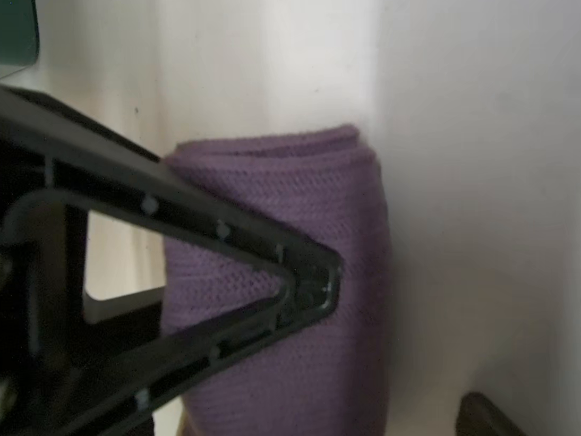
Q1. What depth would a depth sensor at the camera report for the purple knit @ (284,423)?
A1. 8.5 centimeters.

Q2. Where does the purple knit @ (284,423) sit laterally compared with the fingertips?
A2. 0.5 centimeters left.

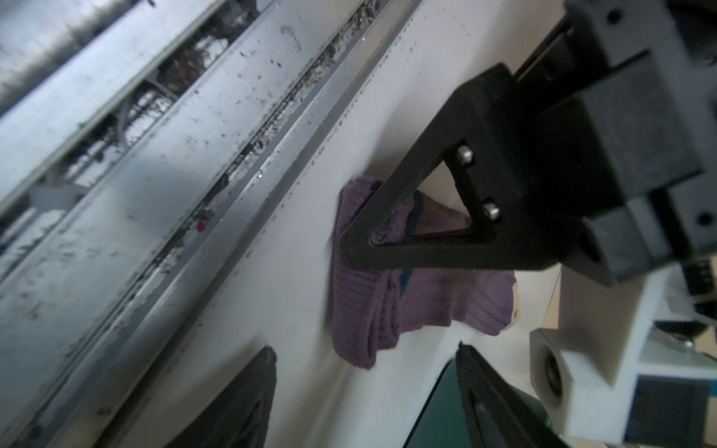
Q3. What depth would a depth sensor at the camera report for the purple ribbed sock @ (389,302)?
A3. 11.3 centimeters.

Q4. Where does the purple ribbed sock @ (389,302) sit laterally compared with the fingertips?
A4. 1.1 centimeters right.

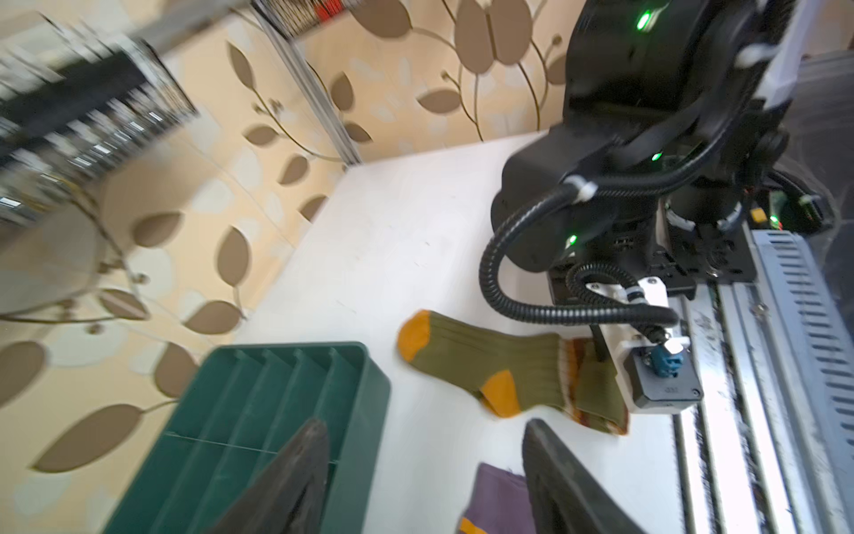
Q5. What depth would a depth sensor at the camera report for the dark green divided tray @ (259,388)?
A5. 40.3 centimeters.

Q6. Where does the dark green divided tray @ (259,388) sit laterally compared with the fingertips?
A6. 22.4 centimeters left.

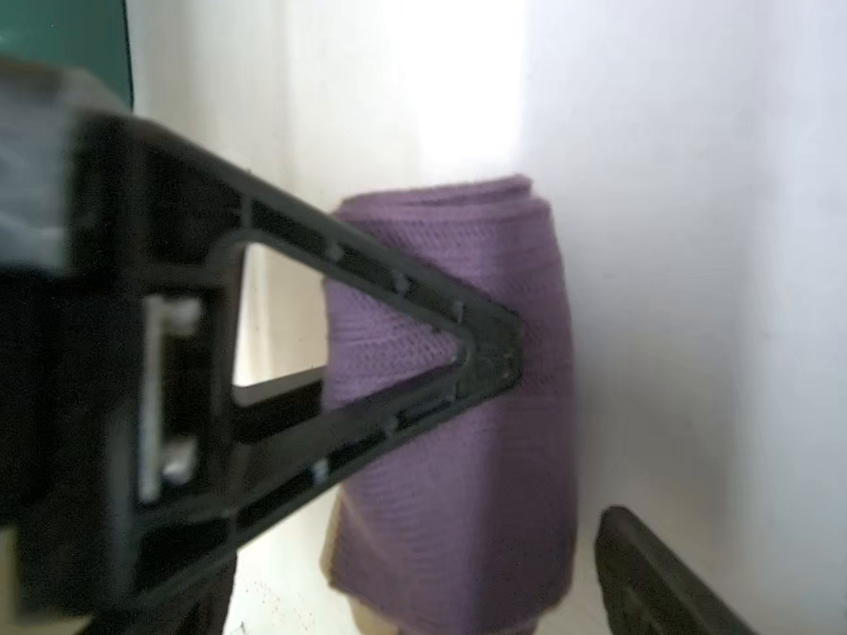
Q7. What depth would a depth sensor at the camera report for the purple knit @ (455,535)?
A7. 9.1 centimeters.

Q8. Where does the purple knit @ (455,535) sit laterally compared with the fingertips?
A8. 0.8 centimeters right.

